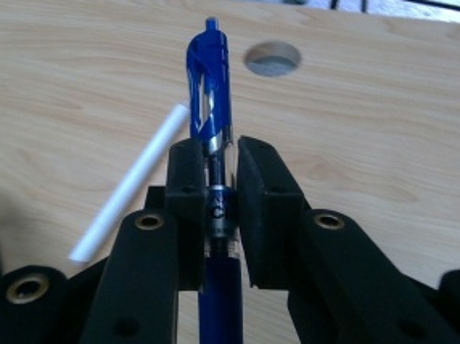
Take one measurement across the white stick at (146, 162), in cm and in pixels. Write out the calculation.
Actual span ≈ 13.6 cm
Endpoints: (77, 262), (185, 106)
Span in the image = √((185 - 77)² + (262 - 106)²) = 190 px
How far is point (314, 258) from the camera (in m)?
0.063
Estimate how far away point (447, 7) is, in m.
1.149
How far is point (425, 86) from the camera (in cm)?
26.3
